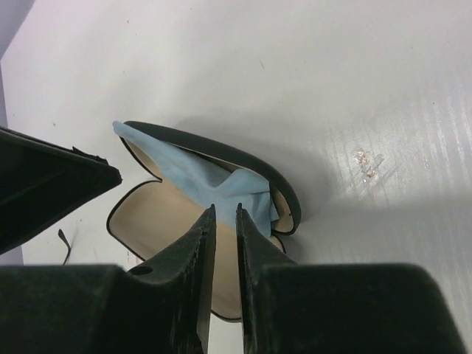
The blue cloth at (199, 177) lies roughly 1.7 inches from the fingertips.
